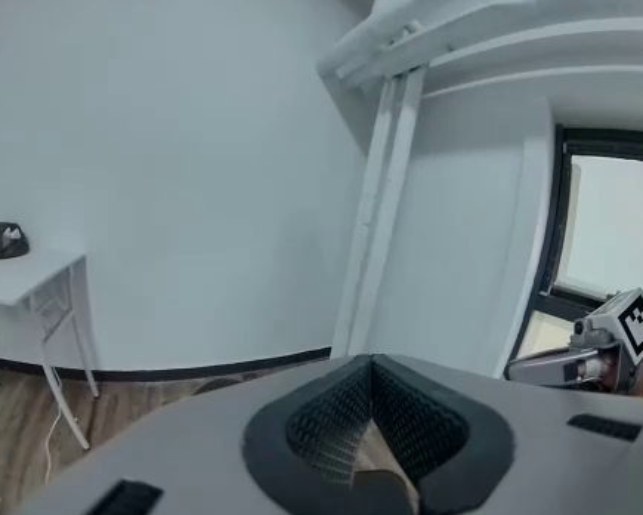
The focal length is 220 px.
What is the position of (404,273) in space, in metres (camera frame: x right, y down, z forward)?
(0.475, 0.094, 1.227)

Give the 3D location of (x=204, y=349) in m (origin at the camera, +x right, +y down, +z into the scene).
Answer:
(-0.735, 0.564, 1.306)

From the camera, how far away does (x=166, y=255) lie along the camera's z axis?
110.3 centimetres

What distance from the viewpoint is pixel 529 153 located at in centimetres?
62.9

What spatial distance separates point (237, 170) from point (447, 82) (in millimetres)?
1318

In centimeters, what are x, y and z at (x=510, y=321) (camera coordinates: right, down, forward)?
(77.8, 28.6, 71.0)

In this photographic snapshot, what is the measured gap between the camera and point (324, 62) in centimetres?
112.4

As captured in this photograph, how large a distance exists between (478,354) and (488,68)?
58.74 inches

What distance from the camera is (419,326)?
1127 millimetres

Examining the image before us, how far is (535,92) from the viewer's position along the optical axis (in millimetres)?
560

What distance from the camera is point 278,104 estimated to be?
115.9 cm

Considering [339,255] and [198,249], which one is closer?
[198,249]

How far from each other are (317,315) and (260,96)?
1.458 meters

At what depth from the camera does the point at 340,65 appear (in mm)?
1113

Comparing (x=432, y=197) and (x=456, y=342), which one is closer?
(x=456, y=342)

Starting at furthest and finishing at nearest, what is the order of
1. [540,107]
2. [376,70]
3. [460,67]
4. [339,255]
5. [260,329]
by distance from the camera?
[339,255] > [260,329] > [376,70] > [460,67] > [540,107]

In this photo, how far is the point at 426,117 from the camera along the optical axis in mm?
1101

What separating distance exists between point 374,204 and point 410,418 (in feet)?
3.815

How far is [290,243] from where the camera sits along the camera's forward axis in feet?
4.625

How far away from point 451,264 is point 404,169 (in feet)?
1.781

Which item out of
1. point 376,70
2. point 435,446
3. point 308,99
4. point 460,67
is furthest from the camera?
point 308,99

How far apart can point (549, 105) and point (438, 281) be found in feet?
3.364

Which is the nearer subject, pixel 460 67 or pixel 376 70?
pixel 460 67
